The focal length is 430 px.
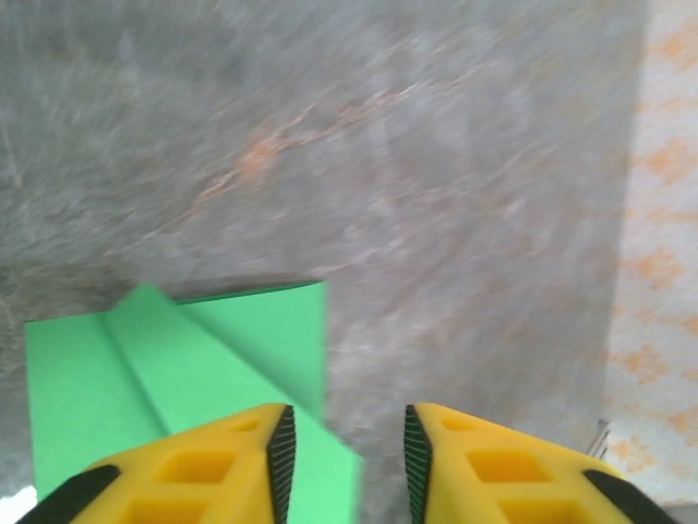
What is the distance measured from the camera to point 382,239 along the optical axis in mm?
189

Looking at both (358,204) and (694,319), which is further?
(694,319)

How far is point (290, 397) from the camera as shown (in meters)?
0.16

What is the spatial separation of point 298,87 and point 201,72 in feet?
0.12

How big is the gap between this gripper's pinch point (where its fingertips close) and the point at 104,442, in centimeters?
6.9

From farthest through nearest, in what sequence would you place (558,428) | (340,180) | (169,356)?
1. (558,428)
2. (340,180)
3. (169,356)

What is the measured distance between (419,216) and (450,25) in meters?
0.09

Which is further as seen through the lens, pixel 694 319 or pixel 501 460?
pixel 694 319

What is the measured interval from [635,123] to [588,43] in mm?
221

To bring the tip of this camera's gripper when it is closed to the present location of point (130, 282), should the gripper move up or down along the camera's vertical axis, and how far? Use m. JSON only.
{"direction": "up", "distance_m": 0.030}

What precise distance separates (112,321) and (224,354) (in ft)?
0.11

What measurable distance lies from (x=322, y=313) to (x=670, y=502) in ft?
2.35

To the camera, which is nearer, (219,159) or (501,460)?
(501,460)

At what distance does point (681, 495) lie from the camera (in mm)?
594

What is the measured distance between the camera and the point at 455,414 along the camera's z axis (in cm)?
8.3

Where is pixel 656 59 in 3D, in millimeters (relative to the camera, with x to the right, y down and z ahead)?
(408, -266, 556)

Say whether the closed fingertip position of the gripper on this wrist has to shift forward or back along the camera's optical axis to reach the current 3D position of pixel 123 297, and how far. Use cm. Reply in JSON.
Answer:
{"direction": "forward", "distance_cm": 1.9}

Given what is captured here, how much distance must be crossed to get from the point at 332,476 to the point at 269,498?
0.12m

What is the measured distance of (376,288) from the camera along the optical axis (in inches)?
7.50

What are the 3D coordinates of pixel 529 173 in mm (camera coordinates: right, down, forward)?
(130, -63, 299)

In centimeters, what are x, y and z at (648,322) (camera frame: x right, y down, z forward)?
(42.7, 8.3, 59.5)

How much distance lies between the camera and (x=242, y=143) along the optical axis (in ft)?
0.43

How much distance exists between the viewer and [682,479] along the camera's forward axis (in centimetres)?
59.1

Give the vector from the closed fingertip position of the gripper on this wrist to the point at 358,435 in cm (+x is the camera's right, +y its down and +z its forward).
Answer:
(0.5, 4.4, 10.2)

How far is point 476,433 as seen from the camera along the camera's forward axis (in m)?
0.07

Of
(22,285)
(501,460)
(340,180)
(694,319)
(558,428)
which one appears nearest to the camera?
(501,460)

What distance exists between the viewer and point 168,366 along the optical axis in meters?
0.12
